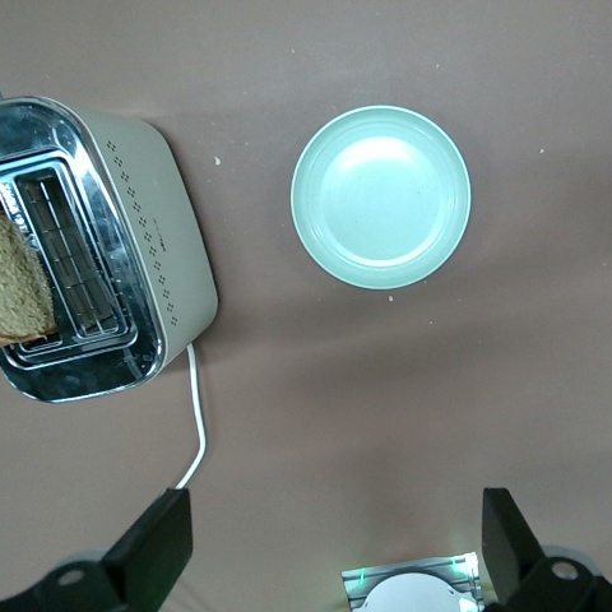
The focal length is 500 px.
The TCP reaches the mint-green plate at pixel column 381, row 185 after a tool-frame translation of 2.2 centimeters to the right, 16.9 centimeters up and 41.1 centimeters forward.
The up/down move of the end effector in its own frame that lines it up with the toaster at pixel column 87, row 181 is 14.5 centimeters up.
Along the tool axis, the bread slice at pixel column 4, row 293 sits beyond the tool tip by 23.6 centimeters.
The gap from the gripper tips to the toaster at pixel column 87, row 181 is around 34.9 centimeters.
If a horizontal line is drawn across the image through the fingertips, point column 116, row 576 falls below it.
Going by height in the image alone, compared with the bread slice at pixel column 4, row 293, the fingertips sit lower.
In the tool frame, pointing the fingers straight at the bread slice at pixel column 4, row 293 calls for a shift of 28.6 centimeters to the left and 5.6 centimeters up.
